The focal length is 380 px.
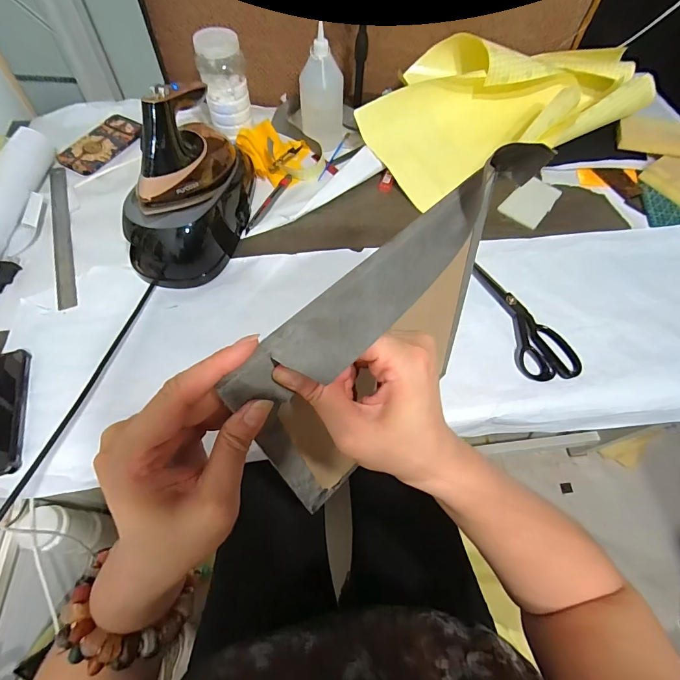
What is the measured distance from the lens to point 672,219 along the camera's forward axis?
66.7cm

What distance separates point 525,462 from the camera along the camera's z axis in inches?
45.09

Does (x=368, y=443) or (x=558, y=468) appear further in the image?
(x=558, y=468)

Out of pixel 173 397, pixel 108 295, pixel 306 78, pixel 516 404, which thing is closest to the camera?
pixel 173 397

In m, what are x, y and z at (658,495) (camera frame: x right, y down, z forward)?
(0.925, 0.451, 1.101)

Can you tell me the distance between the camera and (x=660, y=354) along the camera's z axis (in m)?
0.526

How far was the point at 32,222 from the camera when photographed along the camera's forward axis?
0.616 m

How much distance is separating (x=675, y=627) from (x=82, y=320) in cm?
149.2

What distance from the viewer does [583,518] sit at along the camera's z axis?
3.636 feet

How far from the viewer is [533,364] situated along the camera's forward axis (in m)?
0.525

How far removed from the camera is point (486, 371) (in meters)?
0.518

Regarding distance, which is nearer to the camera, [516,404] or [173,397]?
[173,397]

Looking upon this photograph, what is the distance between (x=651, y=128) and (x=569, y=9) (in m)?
0.275

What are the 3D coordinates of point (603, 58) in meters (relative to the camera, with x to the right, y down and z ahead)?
(0.522, -0.559, 0.752)

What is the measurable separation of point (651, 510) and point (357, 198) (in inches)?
48.13

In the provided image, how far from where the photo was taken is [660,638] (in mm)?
264

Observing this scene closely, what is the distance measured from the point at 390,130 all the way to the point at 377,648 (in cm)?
75.1

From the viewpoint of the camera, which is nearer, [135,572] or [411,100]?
[135,572]

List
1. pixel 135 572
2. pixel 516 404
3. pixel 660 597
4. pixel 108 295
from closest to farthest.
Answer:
1. pixel 135 572
2. pixel 516 404
3. pixel 108 295
4. pixel 660 597

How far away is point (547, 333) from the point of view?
543 millimetres

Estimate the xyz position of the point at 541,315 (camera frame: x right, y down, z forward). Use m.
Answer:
(0.309, -0.038, 0.581)

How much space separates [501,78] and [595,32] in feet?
1.415

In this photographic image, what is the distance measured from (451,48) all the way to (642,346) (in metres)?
0.641
